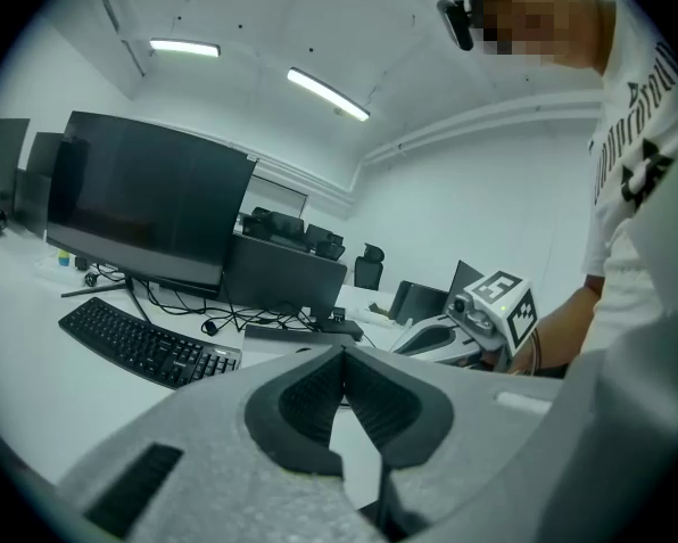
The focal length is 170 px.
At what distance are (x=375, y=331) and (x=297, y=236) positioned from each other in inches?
38.55

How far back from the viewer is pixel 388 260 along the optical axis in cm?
255.5

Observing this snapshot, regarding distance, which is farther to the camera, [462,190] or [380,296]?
[462,190]

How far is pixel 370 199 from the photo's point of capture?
10.604 feet

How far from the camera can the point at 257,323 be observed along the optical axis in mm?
521

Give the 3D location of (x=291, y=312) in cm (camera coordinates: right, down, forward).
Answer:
(-17.9, 15.6, 63.2)

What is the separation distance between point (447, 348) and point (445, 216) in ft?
7.12

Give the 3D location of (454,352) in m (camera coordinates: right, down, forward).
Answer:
(0.122, 0.088, 0.154)

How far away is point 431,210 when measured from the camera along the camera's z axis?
200.7cm

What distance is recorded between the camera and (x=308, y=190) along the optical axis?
3423 millimetres

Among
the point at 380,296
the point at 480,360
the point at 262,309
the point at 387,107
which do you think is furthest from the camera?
the point at 387,107

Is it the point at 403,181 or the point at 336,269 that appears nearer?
the point at 336,269

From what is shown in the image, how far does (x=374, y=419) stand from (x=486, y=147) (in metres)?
2.67

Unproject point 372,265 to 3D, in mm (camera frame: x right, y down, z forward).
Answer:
(367, -61, 1847)

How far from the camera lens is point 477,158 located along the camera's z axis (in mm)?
1473

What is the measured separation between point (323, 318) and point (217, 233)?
0.49 m

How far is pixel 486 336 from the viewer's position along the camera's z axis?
0.487 feet

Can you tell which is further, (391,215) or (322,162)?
(322,162)

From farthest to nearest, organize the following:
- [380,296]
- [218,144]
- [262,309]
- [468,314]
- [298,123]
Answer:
[298,123] > [380,296] > [262,309] > [218,144] > [468,314]

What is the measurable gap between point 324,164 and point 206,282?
337.5 cm

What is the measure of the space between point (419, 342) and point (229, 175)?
1.588 feet

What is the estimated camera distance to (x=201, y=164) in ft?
0.92

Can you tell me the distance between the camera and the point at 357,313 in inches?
33.43
